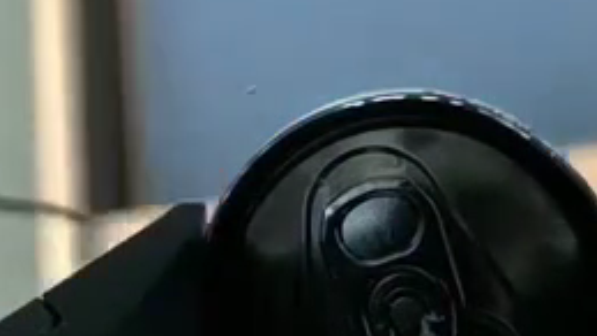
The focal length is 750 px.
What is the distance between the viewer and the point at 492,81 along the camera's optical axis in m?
0.324

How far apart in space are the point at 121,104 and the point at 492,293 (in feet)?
0.944

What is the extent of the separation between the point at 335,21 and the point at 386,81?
3.8 cm

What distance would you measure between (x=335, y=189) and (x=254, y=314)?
19 mm

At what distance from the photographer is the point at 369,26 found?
34.0 cm

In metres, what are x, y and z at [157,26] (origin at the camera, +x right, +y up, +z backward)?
(-0.068, 0.070, -0.365)

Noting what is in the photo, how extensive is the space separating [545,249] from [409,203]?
0.058ft

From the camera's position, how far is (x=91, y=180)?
339 millimetres

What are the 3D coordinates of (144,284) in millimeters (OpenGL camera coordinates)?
(-16, -12, -81)

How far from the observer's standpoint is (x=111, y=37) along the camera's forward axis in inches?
14.23

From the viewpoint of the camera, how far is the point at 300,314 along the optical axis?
0.095 meters

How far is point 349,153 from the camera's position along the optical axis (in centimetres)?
9.5

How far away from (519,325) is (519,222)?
13 mm

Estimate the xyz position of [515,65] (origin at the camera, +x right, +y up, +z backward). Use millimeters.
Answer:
(95, 45, -322)

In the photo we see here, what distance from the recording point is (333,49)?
342 millimetres

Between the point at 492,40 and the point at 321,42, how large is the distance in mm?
78

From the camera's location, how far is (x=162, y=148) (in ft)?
1.157

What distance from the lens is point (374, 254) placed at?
93 mm
